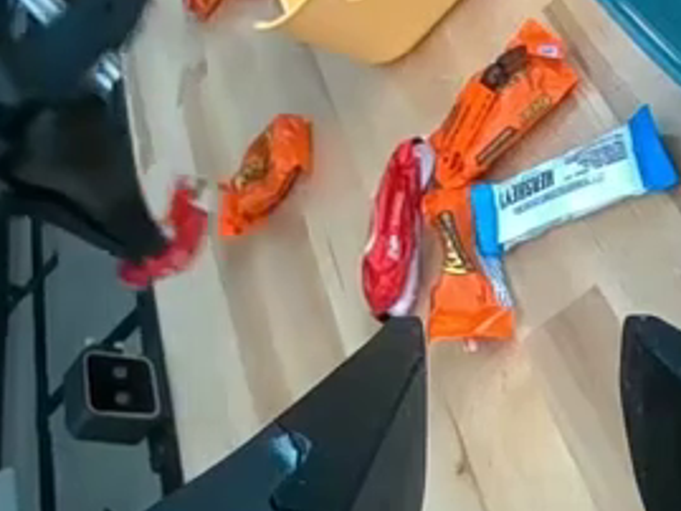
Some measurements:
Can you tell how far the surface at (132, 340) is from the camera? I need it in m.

around 0.553 metres

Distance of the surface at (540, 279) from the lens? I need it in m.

around 0.333 metres

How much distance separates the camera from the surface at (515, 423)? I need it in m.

around 0.326 metres

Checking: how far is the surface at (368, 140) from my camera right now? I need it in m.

around 0.431 metres

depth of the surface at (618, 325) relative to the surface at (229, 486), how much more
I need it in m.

around 0.237 metres

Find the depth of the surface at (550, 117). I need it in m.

around 0.347 metres

